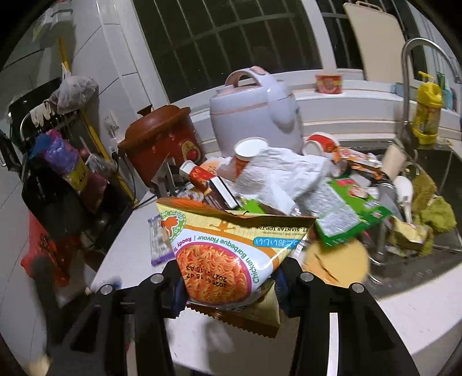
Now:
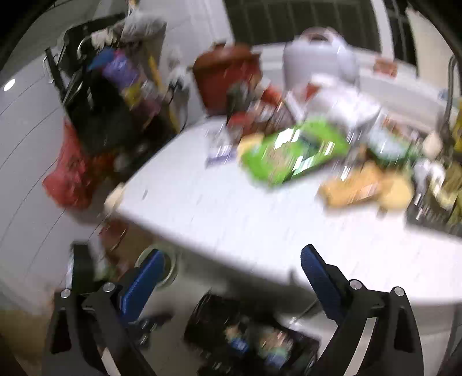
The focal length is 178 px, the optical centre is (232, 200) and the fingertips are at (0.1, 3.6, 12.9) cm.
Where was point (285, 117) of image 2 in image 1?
[216, 203]
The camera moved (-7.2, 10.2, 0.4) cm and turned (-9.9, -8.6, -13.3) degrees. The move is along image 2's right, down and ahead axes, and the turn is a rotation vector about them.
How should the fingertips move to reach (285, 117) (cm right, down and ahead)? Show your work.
Match in image 1: (216, 203)
Lens distortion: too large to triangulate
Depth ≈ 26.7 cm
Right of the camera ≈ 9.0 cm
Down from the camera ≈ -14.0 cm
Offset = (right, down, depth) - fingertips = (9.0, -14.0, 26.7) - (0.1, 3.6, 12.9) = (8.9, -17.6, 13.8) cm
Between the fingers? no
